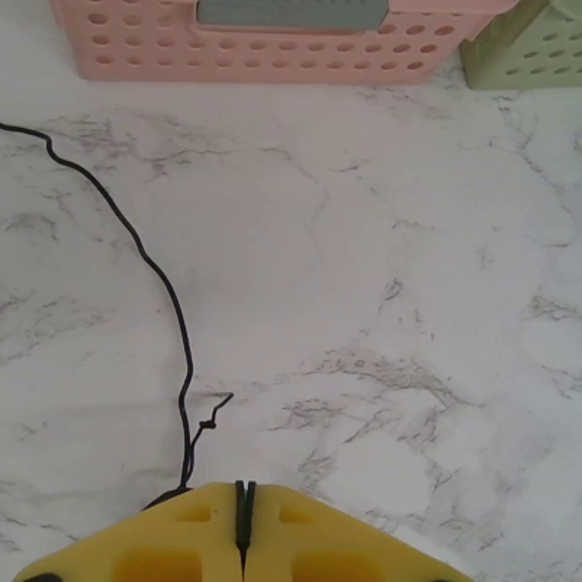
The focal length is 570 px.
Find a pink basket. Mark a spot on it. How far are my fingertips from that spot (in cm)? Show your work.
Where the fingertips would meet: pixel (246, 520), depth ≈ 9.5 cm
Pink basket: pixel (137, 38), depth ≈ 25.9 cm
Ahead = object depth − fingertip depth = 25.9 − 9.5 = 16.4 cm
Right of the fingertips ≈ -4.8 cm
Down from the fingertips ≈ -17.0 cm
Distance = √(ahead² + right² + down²) = √(16.4² + (-4.8)² + (-17.0)²) = 24.1 cm
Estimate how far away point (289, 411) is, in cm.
28.6
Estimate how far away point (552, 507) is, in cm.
29.8
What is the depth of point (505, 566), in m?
0.29
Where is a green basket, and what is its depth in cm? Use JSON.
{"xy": [572, 39], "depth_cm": 27.9}
